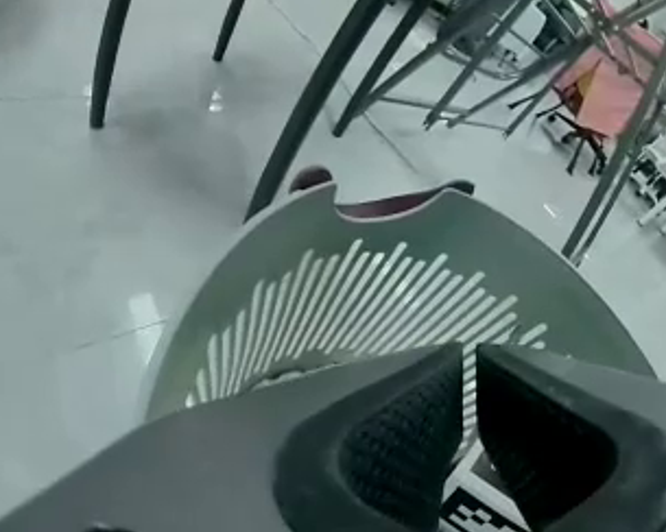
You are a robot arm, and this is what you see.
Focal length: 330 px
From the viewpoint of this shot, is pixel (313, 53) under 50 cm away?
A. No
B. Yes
A.

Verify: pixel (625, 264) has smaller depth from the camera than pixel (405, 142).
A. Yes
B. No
B.

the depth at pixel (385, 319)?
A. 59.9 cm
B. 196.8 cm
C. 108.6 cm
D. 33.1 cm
D.

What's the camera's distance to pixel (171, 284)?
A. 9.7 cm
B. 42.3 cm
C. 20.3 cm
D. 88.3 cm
B.

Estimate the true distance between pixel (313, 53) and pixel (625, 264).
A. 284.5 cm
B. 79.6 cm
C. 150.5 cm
C.

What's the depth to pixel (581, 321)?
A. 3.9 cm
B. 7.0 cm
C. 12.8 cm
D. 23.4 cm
D.

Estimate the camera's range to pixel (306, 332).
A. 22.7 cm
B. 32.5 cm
B.

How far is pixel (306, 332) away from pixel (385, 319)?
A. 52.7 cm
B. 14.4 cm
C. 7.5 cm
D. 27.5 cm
C.

